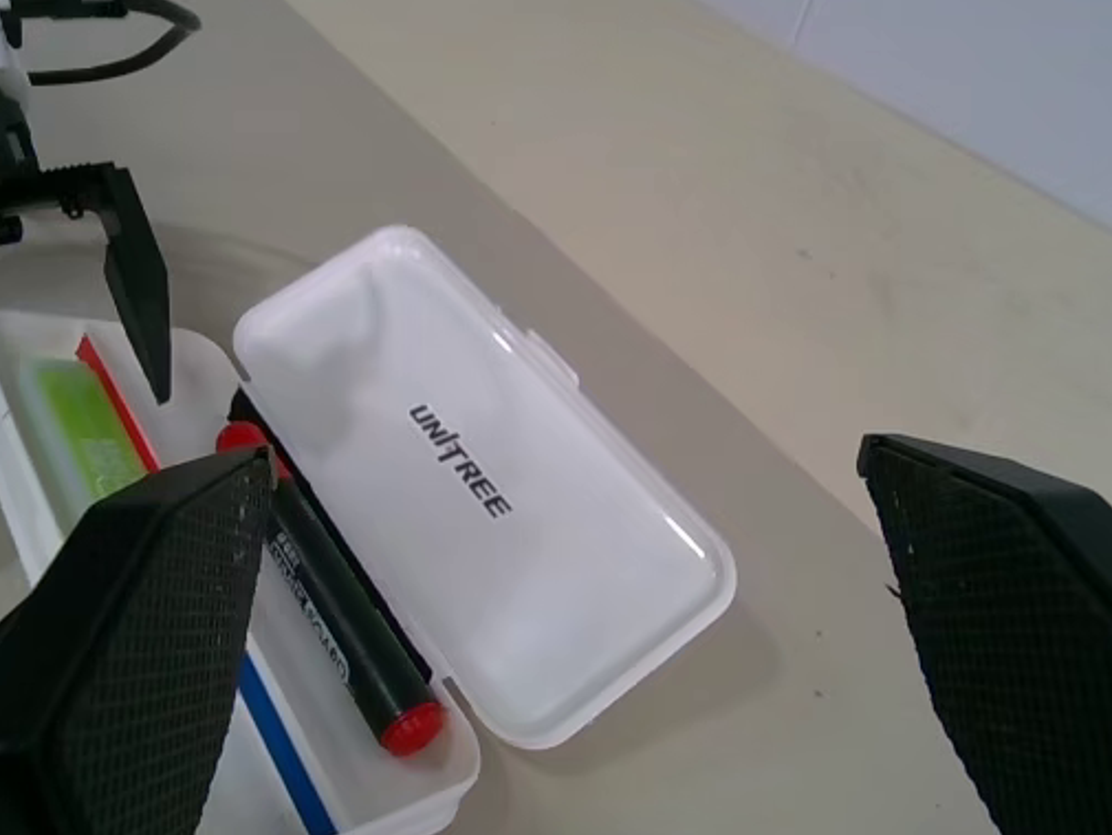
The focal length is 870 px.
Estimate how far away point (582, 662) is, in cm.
23.6
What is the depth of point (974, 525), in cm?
7.9
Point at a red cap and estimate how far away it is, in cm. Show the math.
Location: (417, 728)
Edge pixels: (391, 749), (441, 707)
Size in pixels = sqrt((441 - 391)^2 + (749 - 707)^2) = 65 px
Real size: about 1.8 cm
Distance from the camera = focal length * real size / size in pixels = 870 * 1.8 / 65 = 24.1 cm
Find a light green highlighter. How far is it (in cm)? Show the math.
Location: (89, 459)
Edge pixels: (37, 450), (116, 411)
Size in pixels = sqrt((116 - 37)^2 + (450 - 411)^2) = 88 px
Real size: about 2.7 cm
Distance from the camera = focal length * real size / size in pixels = 870 * 2.7 / 88 = 26.7 cm
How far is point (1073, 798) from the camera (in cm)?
6.6
